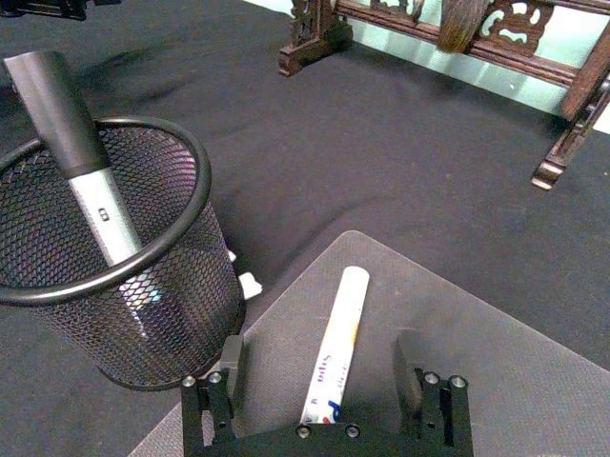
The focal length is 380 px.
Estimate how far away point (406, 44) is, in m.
0.388
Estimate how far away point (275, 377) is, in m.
0.179
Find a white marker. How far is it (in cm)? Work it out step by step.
Location: (327, 386)
Edges: (321, 342), (353, 351)
Size in pixels = sqrt((353 - 321)**2 + (351 - 342)**2) = 33 px
Real size ~ 1.5 cm
Distance from the camera = focal length * real size / size in pixels = 380 * 1.5 / 33 = 17.3 cm
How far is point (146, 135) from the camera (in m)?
0.156
